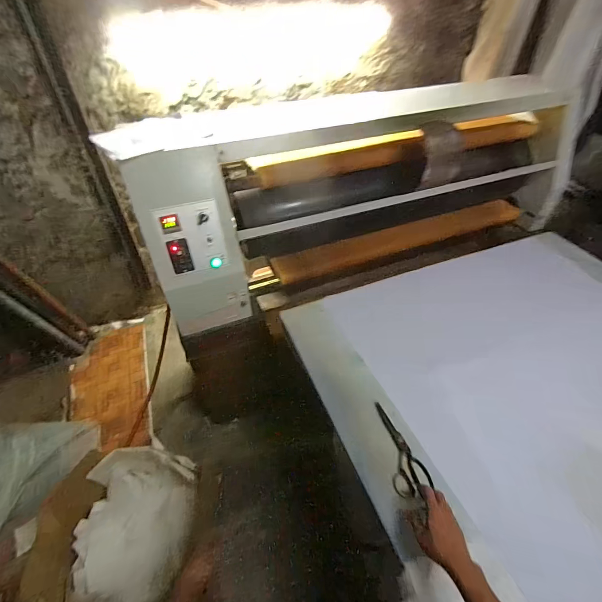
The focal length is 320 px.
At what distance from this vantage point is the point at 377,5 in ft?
4.842

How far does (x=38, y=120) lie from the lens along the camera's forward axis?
1.333 metres

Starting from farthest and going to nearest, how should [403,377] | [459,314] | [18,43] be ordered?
[18,43] > [403,377] > [459,314]

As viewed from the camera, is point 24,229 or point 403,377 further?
point 24,229

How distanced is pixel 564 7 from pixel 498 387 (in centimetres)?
200.3

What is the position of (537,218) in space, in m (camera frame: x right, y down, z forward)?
(1.064, -0.371, 1.454)

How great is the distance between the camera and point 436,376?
2.779 feet

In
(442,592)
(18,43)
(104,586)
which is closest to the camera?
(442,592)

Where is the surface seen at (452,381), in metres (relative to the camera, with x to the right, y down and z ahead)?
(0.384, 0.205, 0.817)

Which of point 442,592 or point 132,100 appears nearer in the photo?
point 442,592

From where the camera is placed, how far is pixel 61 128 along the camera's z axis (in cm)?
137.9

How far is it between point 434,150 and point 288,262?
67.8cm

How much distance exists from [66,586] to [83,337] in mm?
1271

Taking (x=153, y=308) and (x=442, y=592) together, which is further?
(x=153, y=308)

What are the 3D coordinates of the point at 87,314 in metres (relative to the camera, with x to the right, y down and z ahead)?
(-1.239, 0.076, 1.873)

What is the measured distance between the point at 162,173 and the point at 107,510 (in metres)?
1.095

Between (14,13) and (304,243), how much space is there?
125.6cm

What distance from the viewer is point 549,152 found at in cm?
139.3

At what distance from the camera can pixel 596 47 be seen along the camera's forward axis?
1.556 m

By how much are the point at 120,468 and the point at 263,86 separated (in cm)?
171.2

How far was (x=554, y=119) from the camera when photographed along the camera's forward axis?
4.343 feet

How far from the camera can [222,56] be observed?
1403mm

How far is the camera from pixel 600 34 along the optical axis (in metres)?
1.528
